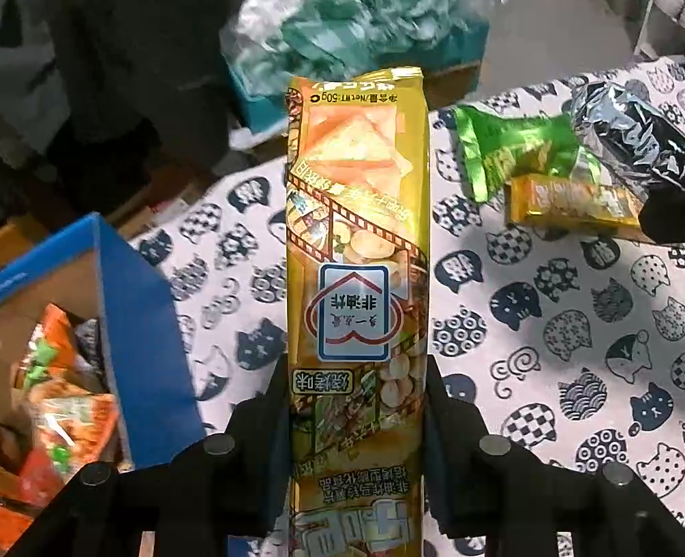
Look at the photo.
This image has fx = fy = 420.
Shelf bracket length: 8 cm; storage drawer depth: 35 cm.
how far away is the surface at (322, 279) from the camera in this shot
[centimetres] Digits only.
10.2

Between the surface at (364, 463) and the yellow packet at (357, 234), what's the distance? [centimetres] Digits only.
5.6

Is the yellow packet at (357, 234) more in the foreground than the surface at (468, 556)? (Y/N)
Y

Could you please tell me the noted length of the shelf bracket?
8 cm

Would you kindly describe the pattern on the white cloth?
It is printed with dark blue and grey cartoon cats, some of them filled with checks, dots or stripes.

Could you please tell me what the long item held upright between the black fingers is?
A snack packet

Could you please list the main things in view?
There are several snack packets, a blue-edged box with more packets in it, a cat-patterned cloth, black gripper fingers and some crumpled clear plastic in the background.

